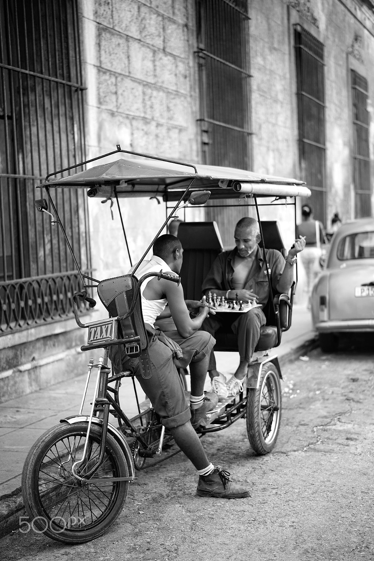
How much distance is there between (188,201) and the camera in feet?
12.9

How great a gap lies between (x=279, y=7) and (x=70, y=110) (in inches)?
313

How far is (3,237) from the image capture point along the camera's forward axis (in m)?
6.82

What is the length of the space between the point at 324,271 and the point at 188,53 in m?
3.92

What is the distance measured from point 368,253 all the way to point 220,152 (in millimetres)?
3534

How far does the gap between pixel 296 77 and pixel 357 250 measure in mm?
7225

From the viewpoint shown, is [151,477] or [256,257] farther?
[256,257]

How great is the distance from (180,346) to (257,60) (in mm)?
9788

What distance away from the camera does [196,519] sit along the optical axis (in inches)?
152

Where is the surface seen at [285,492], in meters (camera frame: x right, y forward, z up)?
(0.61, 4.25, -1.31)

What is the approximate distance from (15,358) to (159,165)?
10.4 feet

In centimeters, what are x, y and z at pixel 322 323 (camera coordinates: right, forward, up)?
(169, 854, -53)

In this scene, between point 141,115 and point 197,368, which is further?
point 141,115

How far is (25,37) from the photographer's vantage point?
6.97 meters

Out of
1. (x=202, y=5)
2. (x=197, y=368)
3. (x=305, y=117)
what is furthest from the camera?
(x=305, y=117)

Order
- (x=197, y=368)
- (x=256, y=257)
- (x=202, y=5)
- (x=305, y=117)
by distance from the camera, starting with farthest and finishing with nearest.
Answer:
(x=305, y=117) > (x=202, y=5) > (x=256, y=257) > (x=197, y=368)

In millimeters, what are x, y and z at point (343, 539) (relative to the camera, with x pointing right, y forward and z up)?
(803, 3529, -1332)

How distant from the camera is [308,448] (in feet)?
16.9

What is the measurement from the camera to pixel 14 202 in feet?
23.1

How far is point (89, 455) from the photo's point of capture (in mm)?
3588

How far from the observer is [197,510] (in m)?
4.00

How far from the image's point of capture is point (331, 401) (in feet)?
21.7

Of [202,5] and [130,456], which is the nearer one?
[130,456]
